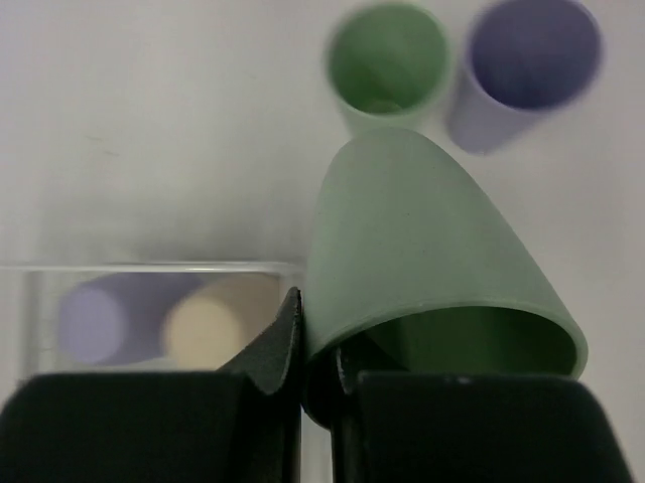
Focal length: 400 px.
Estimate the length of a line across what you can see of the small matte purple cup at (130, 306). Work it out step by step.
Actual span ≈ 6.1 cm
Edge pixels: (130, 273), (130, 362)
Span in pixels = 362 − 273 = 89 px
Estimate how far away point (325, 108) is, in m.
0.395
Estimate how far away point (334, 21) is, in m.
0.401
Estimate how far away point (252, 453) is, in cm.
4.5
